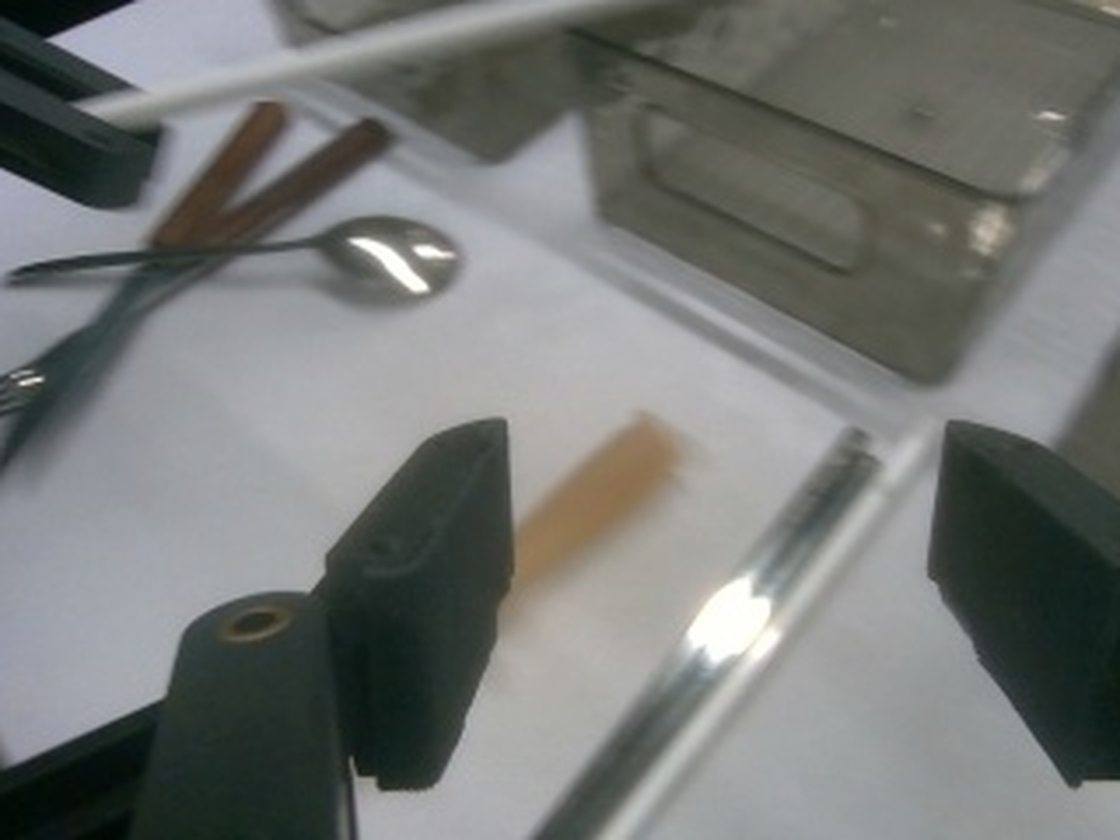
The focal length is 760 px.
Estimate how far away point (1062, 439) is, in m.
0.22
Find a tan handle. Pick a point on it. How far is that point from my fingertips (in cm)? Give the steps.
Where the fingertips would meet: at (713, 464), depth ≈ 11.2 cm
Tan handle: at (624, 470), depth ≈ 21.6 cm
Ahead = object depth - fingertip depth = 21.6 - 11.2 = 10.4 cm
Right of the fingertips ≈ -1.7 cm
Down from the fingertips ≈ 0.8 cm
Total distance = √(ahead² + right² + down²) = √(10.4² + (-1.7)² + 0.8²) = 10.6 cm
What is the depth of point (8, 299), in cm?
28.9
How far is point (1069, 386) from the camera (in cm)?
24.0
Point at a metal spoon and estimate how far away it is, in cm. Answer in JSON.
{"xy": [393, 253], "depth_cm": 28.4}
